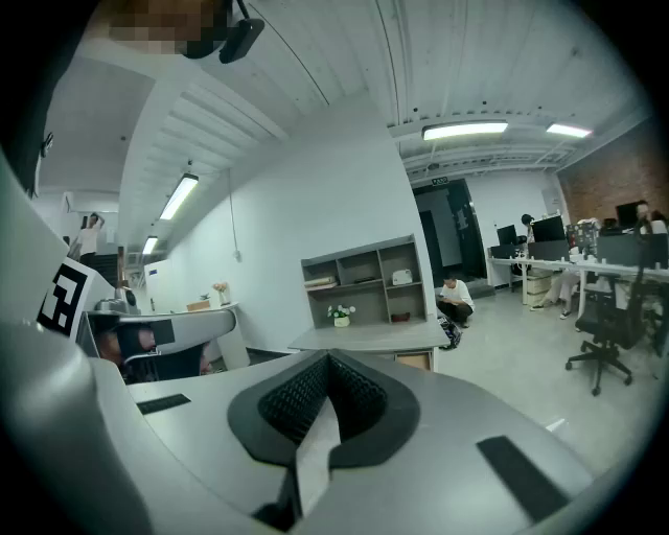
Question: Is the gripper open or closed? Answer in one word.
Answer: Closed

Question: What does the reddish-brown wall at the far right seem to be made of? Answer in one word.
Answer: Brick

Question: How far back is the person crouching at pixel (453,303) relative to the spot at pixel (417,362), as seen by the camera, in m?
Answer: about 1.08 m

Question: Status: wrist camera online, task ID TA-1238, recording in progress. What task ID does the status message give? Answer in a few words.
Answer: Task ID TA-1238

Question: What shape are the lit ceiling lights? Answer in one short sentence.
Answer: They are long, narrow rectangles.

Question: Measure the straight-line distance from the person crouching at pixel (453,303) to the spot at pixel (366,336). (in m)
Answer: about 1.66 m

